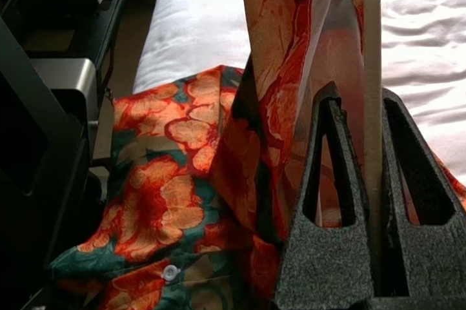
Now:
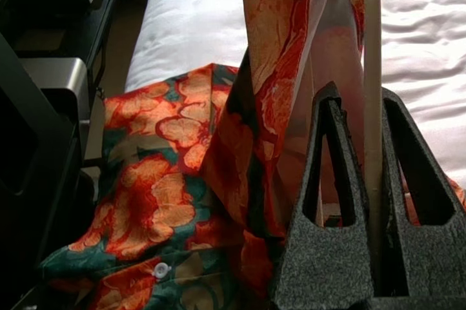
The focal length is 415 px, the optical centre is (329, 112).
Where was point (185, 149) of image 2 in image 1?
[194, 151]
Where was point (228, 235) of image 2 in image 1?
[237, 239]
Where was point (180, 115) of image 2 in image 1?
[189, 116]
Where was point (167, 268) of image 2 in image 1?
[176, 270]
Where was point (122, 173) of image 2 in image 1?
[131, 175]
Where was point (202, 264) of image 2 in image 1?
[211, 267]
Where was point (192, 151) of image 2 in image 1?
[200, 153]
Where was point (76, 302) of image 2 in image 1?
[84, 303]
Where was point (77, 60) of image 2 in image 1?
[86, 61]
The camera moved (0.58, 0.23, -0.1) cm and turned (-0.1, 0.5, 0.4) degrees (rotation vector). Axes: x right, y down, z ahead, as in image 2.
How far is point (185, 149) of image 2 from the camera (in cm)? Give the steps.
Same point in image 1: (194, 151)
Lens distortion: small
Corrected for the turn = (194, 151) rotated by (0.1, -0.5, -0.4) degrees = (190, 151)
Parallax in x = 190 - 185 = 5 px, too small to triangulate
Estimated depth: about 42.3 cm
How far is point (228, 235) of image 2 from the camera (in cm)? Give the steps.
Same point in image 1: (237, 239)
Lens distortion: small
Corrected for the turn = (237, 239) rotated by (0.1, -0.5, -0.4) degrees = (234, 239)
Parallax in x = 234 - 228 = 6 px, too small to triangulate
Estimated depth: about 37.6 cm
